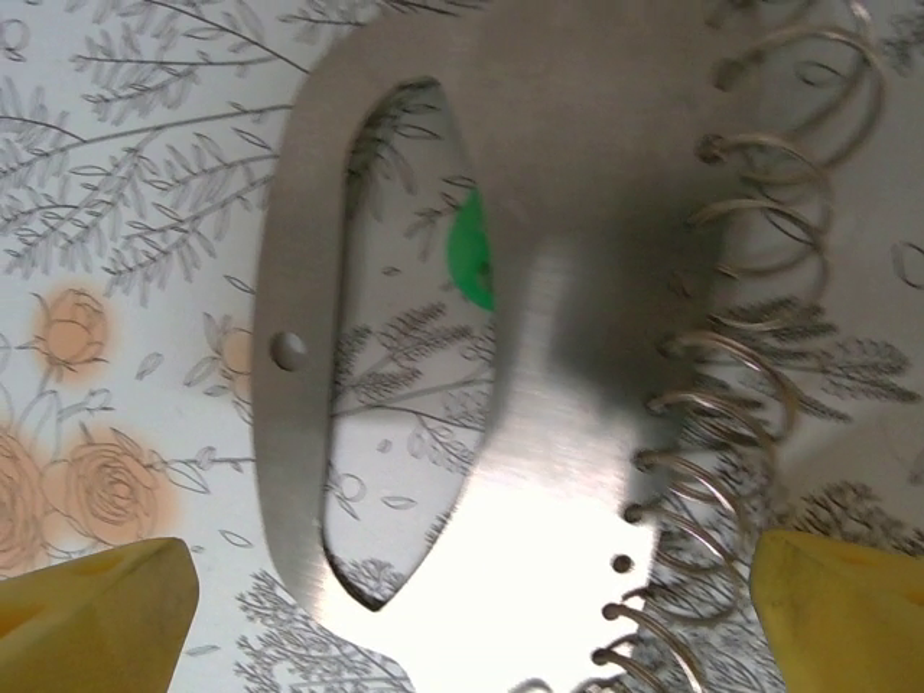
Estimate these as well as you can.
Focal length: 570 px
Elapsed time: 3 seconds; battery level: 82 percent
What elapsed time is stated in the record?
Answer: The stated elapsed time is 3 seconds.
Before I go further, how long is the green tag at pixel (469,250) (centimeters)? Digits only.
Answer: 1.8
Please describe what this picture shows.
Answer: A flat metal object with a cut-out handle and metal rings along one edge is seen between two yellow gripper fingers, above a pale surface printed with flowers and branches.
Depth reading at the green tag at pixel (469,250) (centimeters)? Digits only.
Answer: 10.1
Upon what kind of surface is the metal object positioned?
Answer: A pale floral-patterned surface
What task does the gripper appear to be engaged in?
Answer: Possibly reaching for the metal object
